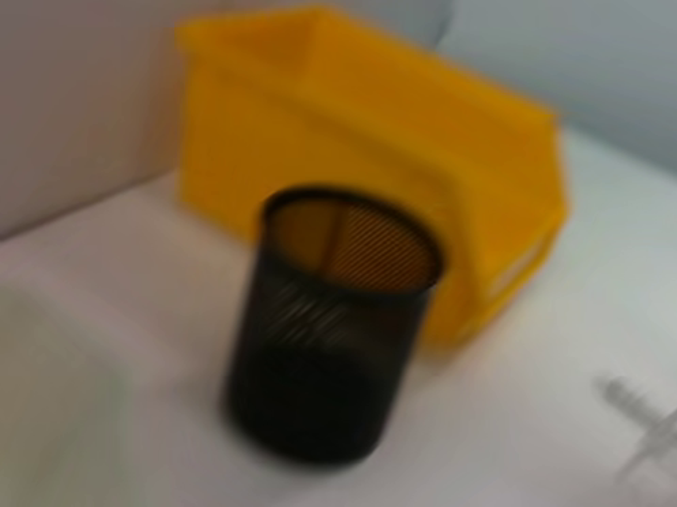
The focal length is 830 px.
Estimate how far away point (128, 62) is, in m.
0.470
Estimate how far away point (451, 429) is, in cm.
41.9
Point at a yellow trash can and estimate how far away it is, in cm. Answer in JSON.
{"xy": [307, 97], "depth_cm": 43.6}
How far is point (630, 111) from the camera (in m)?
0.913
